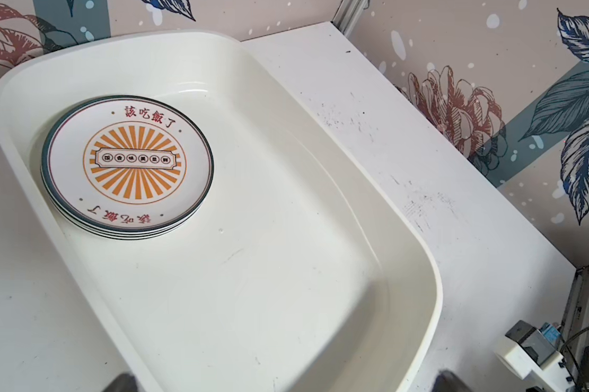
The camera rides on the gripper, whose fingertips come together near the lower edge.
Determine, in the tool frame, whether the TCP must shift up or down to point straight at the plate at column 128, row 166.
down
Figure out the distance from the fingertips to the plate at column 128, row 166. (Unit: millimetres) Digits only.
376
